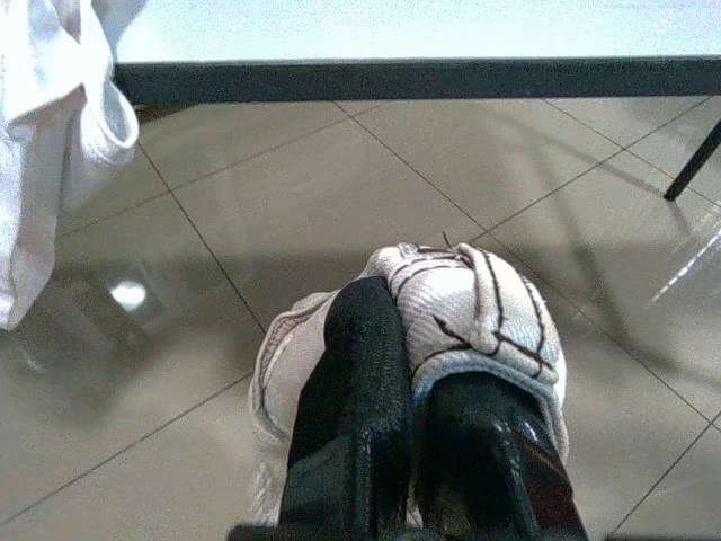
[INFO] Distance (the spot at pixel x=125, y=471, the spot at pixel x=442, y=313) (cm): 91.8
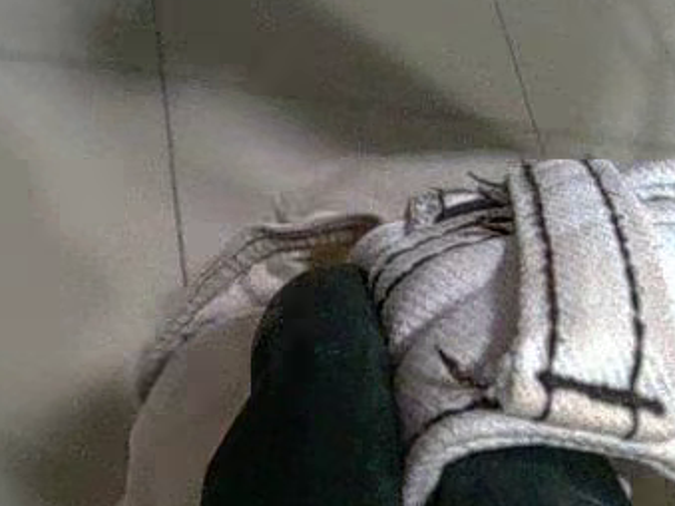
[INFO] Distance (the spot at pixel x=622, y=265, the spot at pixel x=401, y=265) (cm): 2.1
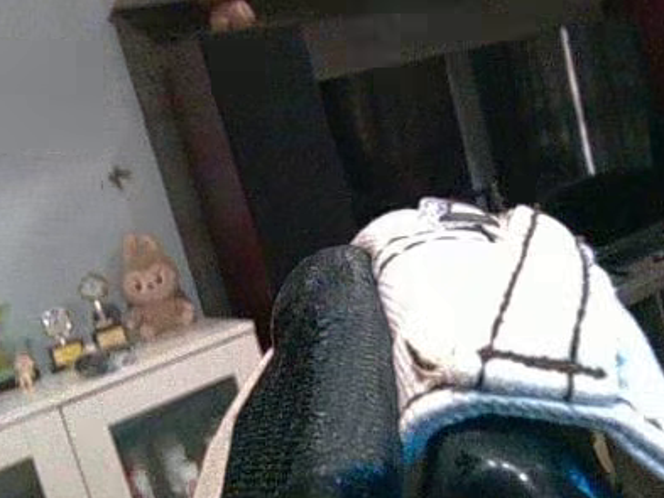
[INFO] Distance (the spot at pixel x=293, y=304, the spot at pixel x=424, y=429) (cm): 2.2
